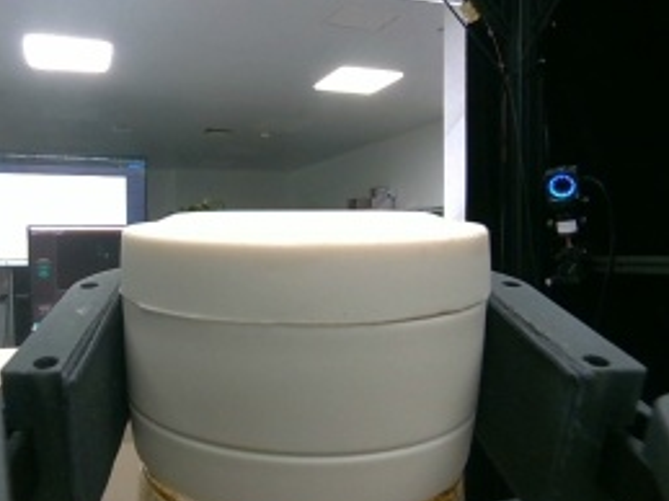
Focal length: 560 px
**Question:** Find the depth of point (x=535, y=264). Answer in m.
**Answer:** 1.26 m, roughly.

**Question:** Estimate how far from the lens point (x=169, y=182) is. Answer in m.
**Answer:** That's 5.86 m.

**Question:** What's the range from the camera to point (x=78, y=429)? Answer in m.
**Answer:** 0.07 m, roughly.

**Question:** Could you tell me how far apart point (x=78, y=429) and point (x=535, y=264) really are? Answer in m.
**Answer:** About 1.27 m.

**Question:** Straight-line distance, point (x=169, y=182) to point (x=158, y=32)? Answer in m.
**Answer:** I'd say 2.88 m.

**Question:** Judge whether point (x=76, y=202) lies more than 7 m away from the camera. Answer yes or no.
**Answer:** No

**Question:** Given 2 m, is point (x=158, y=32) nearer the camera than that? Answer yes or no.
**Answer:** No

